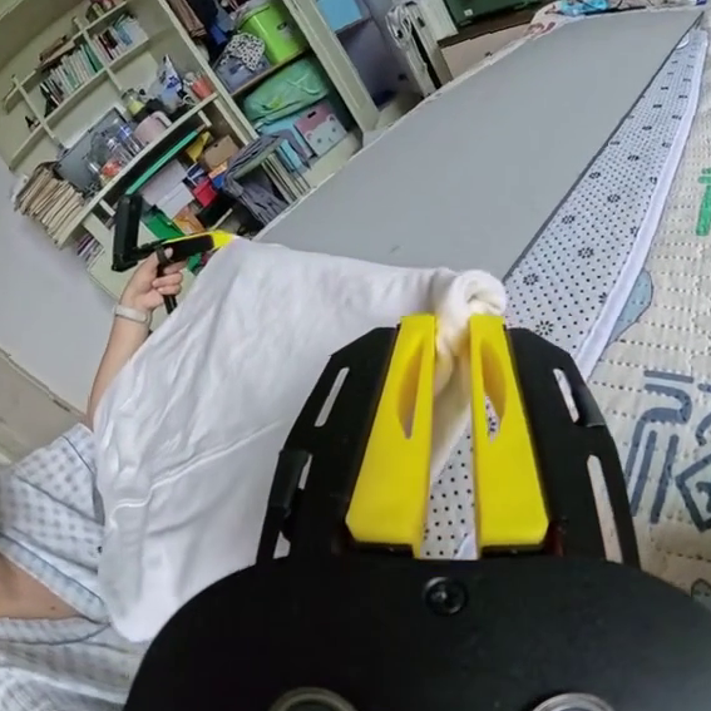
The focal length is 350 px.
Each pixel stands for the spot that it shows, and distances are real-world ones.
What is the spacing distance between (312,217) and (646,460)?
19.76 inches

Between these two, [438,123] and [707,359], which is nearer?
[707,359]

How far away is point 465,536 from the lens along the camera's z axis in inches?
6.30

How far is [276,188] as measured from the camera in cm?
207.4

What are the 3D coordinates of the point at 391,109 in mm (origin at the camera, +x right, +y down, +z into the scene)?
(181, -1872, 2331)

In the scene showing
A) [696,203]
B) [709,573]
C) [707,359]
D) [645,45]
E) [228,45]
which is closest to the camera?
[709,573]

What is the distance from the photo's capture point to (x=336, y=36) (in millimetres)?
1935

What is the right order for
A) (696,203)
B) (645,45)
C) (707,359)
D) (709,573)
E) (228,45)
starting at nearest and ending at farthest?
(709,573) < (707,359) < (696,203) < (645,45) < (228,45)

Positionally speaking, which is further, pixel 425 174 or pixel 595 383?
pixel 425 174

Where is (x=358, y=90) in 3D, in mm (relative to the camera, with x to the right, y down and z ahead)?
(-86, -1806, 2067)

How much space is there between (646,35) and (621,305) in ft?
2.576

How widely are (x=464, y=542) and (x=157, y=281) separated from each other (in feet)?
1.761

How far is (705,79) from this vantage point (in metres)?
0.209

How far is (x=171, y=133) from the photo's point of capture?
1774 millimetres

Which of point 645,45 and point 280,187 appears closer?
point 645,45

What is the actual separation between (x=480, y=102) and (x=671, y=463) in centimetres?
61.6

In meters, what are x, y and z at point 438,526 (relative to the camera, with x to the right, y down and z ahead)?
(0.039, 0.089, 0.171)

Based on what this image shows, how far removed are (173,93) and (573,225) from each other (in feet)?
8.721

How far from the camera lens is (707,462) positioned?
102 mm

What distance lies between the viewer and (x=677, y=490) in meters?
0.107

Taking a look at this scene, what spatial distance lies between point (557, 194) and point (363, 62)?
2884 mm

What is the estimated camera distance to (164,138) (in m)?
1.753

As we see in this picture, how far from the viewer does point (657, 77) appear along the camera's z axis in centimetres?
25.9
